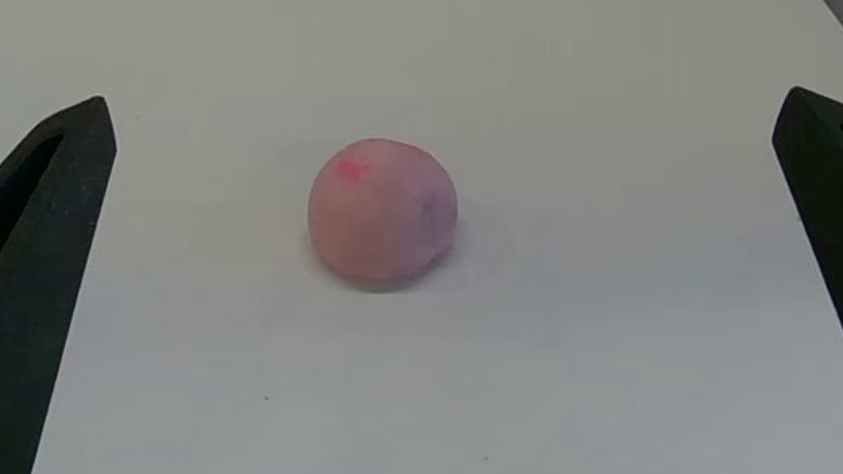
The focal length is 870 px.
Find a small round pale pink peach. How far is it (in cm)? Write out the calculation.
Location: (383, 208)
Opposite edges: (307, 214), (458, 214)
Size in pixels = 458 - 307 = 151 px
True size ≈ 5.8 cm
Distance from the camera = focal length · true size / size in pixels = 870 · 5.8 / 151 = 33.4 cm
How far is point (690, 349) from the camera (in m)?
0.32
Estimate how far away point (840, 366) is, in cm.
30.9
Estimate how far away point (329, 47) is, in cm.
49.3
